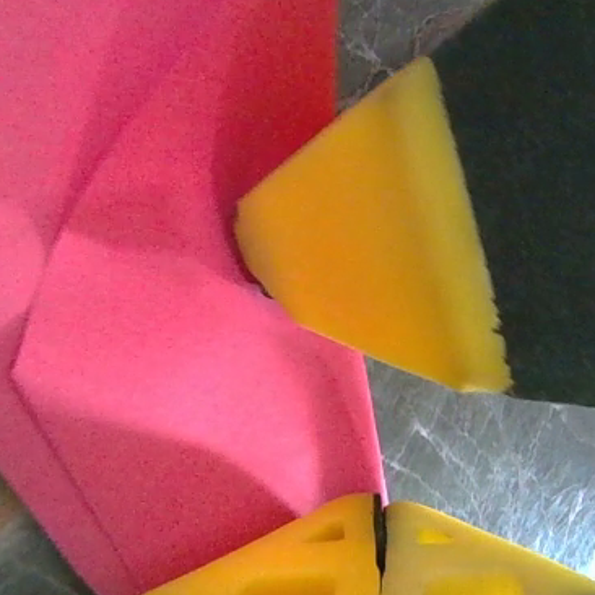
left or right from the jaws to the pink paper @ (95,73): Left.
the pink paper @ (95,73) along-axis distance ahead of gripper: 0.012 meters.
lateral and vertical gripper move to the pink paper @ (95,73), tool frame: Left 0.037 meters; up 0.063 meters.
